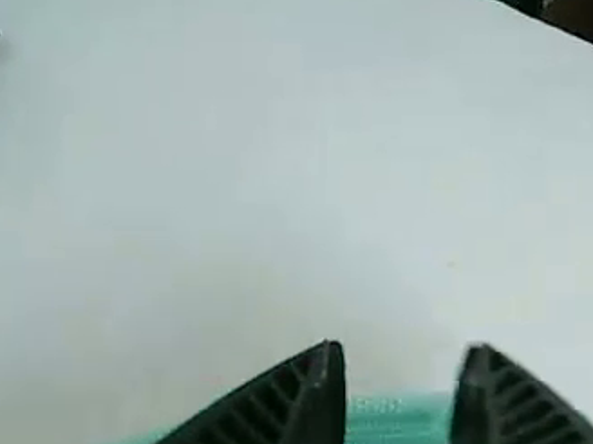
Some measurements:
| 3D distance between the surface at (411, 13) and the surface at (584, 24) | 0.634 metres |
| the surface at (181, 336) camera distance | 0.416 metres |
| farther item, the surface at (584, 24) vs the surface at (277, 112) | the surface at (584, 24) |
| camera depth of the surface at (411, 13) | 0.531 metres |
